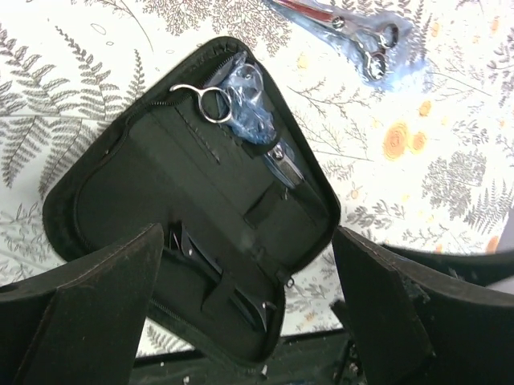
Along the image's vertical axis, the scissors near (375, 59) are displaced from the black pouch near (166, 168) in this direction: up.
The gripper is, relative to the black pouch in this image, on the right.
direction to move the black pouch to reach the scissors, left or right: right
